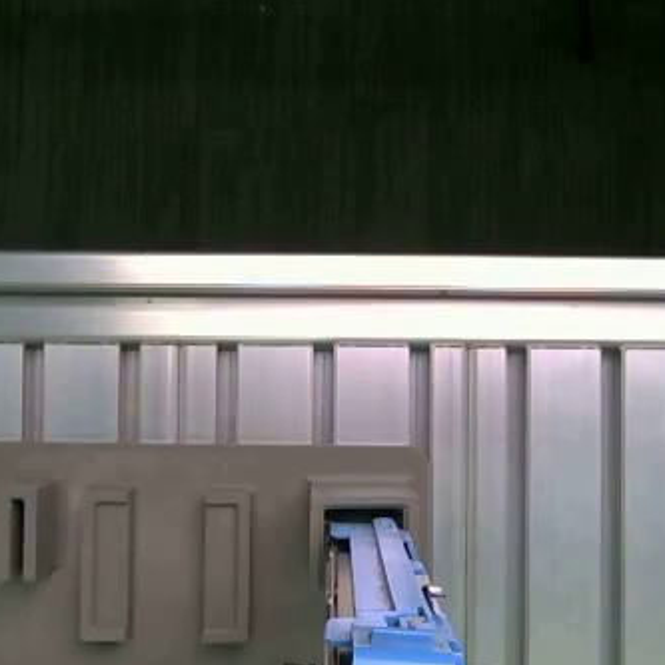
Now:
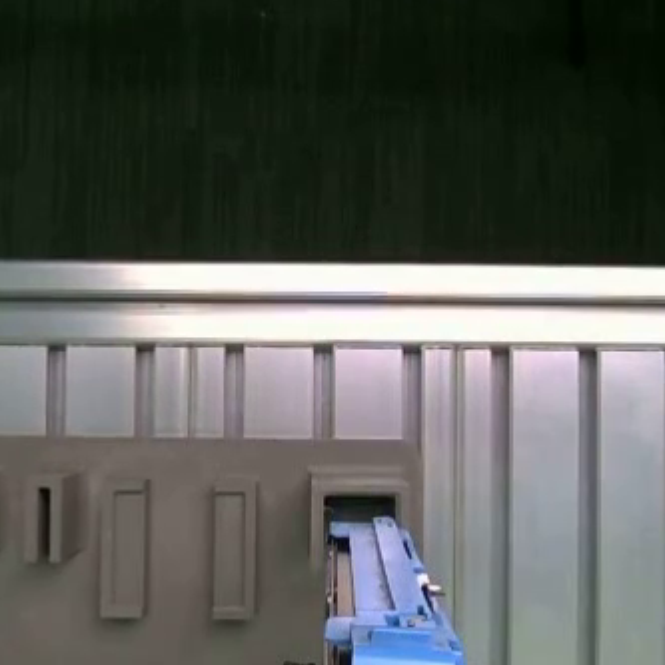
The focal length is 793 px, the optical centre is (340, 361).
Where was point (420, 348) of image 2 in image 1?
[429, 346]
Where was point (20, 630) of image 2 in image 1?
out of view
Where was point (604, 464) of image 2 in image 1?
[629, 472]
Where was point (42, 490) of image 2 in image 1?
[16, 501]
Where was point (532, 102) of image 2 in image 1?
[537, 97]
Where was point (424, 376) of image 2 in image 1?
[433, 377]
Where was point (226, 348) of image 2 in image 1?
[218, 346]
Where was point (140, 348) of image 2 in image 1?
[125, 346]
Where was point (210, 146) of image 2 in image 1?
[208, 142]
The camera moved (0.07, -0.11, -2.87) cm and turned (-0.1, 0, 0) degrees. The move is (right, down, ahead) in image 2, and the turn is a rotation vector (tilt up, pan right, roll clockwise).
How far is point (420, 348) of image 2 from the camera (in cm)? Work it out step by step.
Match in image 1: (429, 346)
Lens distortion: small
With the camera's turn undone = (429, 346) rotated by (0.1, 0, 0) degrees = (429, 345)
Parallax in x = 429 - 420 = 9 px, too small to triangulate
Depth ≈ 35.7 cm
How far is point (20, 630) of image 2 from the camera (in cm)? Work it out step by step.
Match in image 1: out of view, so can't triangulate
Depth ≈ 34.2 cm
